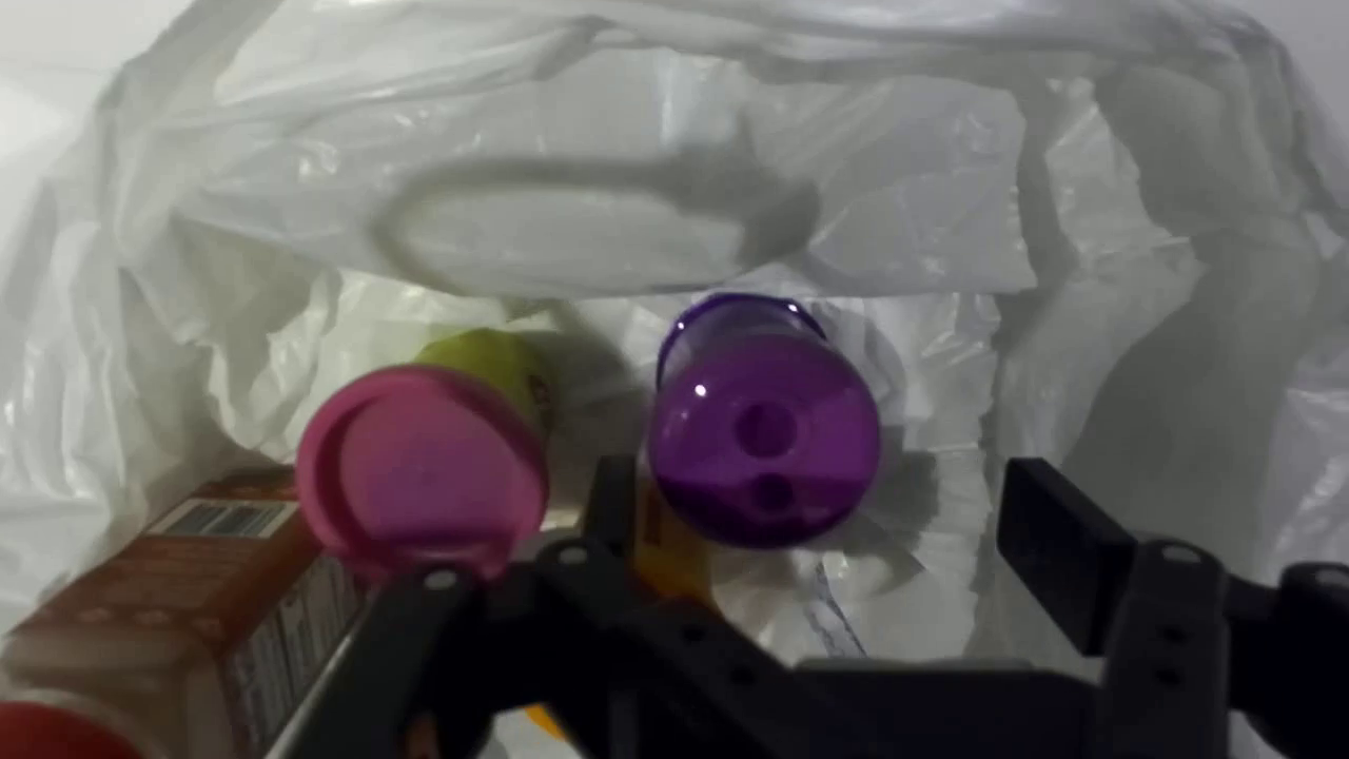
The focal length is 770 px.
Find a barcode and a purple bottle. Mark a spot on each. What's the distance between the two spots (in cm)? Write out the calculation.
Barcode: at (203, 518), depth ≈ 18.7 cm
Purple bottle: at (765, 423), depth ≈ 14.6 cm
Difference in the image plane ≈ 13.4 cm
Depth difference = 18.7 − 14.6 = 4.1 cm
Distance = √(difference in the image plane² + depth difference²) = √(13.4² + 4.1²) = 14.0 cm
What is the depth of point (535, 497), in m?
0.159
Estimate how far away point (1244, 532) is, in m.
0.160
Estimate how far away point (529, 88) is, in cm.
14.9
